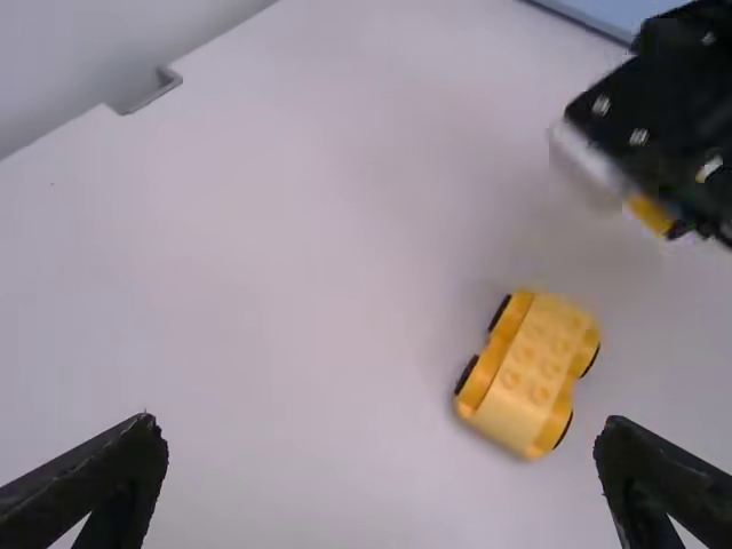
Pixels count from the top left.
How far off is the surface at (x=606, y=257) from whoever took this picture? Spell it out.
Three hundred twenty-two millimetres.
Depth of the surface at (x=383, y=189) from the viewer? Spell it out.
Three hundred forty-five millimetres.
The surface at (x=471, y=359) — depth? Spell it out.
Two hundred seventy-three millimetres.
Who's closer to the camera, the surface at (x=440, y=415) or the surface at (x=604, y=304)?
The surface at (x=440, y=415).
Guess how far the surface at (x=602, y=469) is from the lens. Spell it out.
Ninety-three millimetres.
Quick one: depth of the surface at (x=707, y=525)? Spell it out.
Sixty-four millimetres.
Find the real distance, not the image one, between the surface at (x=606, y=257) and the surface at (x=471, y=359). Spell it out.
One hundred thirty-five millimetres.
